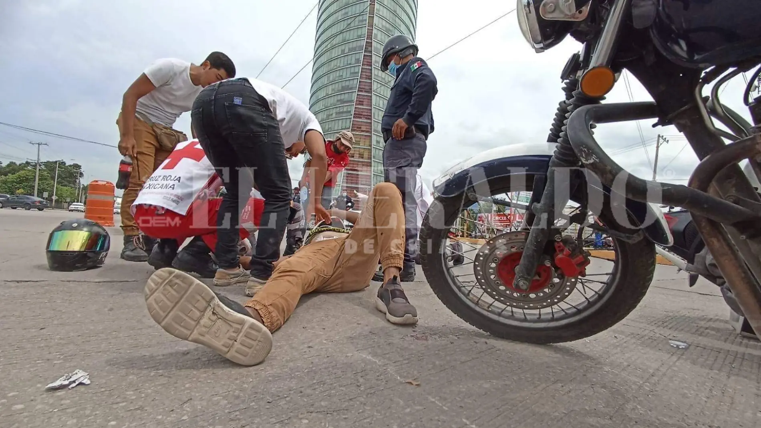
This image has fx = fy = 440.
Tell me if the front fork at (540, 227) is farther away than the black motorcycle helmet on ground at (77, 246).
no

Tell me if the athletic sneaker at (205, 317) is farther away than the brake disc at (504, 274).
no

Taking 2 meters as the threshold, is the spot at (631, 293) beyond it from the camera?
no

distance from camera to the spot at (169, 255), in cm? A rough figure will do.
Looks like 196 centimeters.

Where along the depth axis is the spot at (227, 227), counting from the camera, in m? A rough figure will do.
Its depth is about 1.81 meters.

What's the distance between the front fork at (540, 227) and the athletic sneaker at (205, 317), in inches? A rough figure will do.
approx 35 inches

